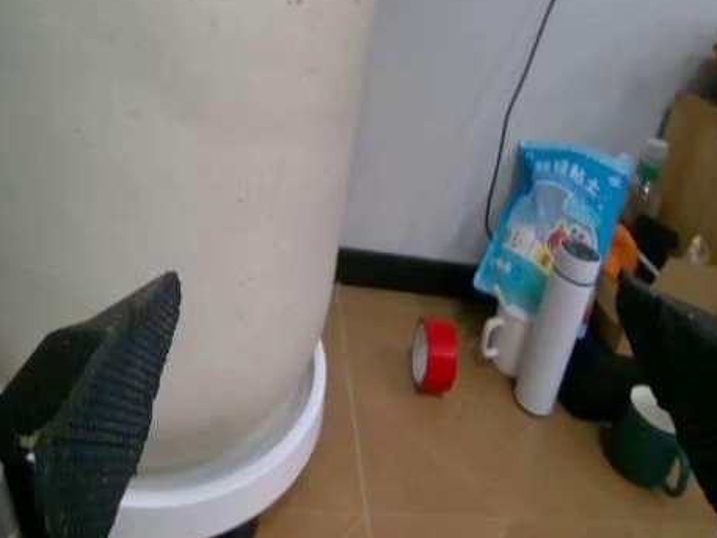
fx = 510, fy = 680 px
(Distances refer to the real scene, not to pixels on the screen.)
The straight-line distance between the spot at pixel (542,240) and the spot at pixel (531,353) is 15.4 cm.
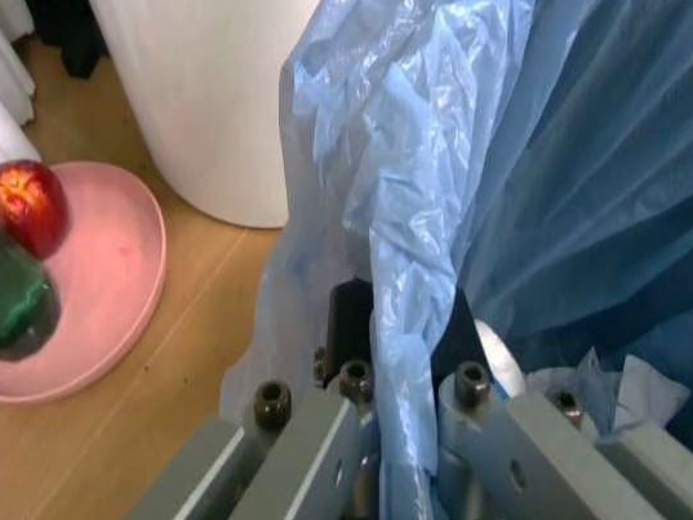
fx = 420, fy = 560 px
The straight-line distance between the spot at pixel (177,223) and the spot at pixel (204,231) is 3.2 cm.
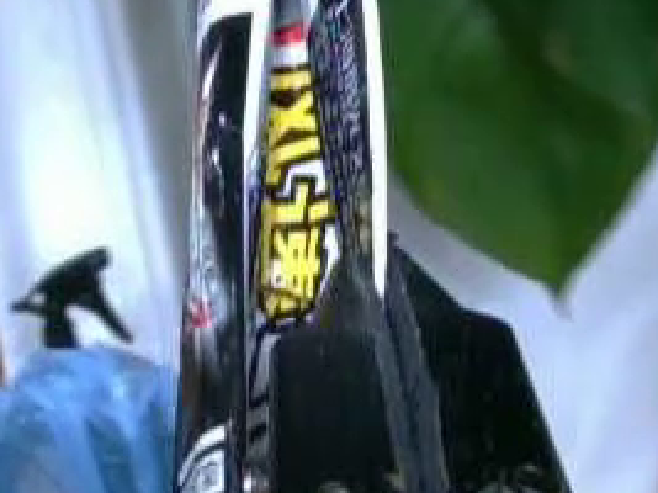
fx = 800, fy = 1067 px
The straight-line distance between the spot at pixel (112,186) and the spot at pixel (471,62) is 49.2 cm.
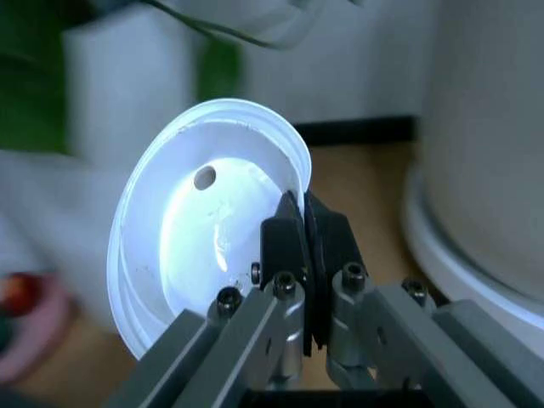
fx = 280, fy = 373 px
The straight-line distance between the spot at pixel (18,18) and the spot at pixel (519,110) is 48.5 cm.
